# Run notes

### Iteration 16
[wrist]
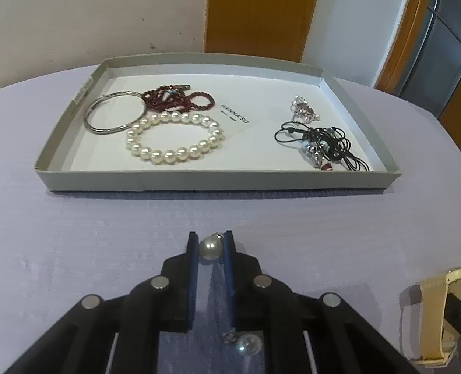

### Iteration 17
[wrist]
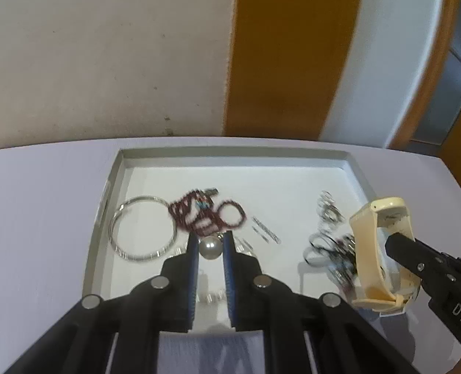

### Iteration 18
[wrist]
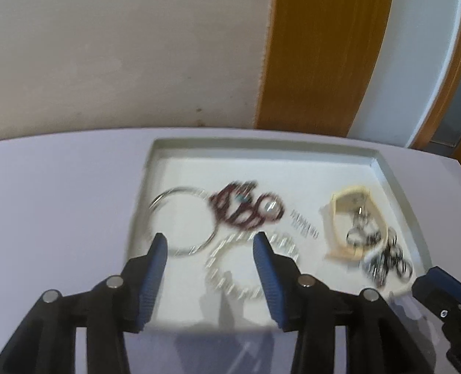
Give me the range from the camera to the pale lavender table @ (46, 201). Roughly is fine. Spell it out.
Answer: twenty centimetres
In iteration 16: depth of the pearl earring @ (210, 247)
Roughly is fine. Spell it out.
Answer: twelve centimetres
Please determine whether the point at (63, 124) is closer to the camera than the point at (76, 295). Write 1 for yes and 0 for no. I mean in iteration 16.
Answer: 0
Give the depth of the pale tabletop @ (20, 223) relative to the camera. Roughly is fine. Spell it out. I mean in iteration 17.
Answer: eighteen centimetres
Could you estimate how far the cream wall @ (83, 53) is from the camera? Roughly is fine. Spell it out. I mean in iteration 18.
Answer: twenty-two centimetres
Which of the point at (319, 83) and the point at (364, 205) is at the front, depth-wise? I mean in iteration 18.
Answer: the point at (364, 205)
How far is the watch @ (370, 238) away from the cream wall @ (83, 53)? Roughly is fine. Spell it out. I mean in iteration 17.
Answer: thirty-six centimetres
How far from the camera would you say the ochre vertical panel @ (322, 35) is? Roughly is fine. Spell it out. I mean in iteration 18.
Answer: twenty-two centimetres
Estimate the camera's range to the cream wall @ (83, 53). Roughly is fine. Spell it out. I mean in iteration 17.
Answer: twenty-one centimetres
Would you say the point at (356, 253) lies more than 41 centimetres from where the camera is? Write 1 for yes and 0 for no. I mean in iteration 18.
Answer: 0
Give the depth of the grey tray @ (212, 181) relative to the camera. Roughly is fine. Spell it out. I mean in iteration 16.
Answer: fourteen centimetres
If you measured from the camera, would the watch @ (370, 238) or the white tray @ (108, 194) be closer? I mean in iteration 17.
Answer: the watch
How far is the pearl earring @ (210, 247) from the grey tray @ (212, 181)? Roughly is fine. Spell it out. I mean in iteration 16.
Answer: four centimetres
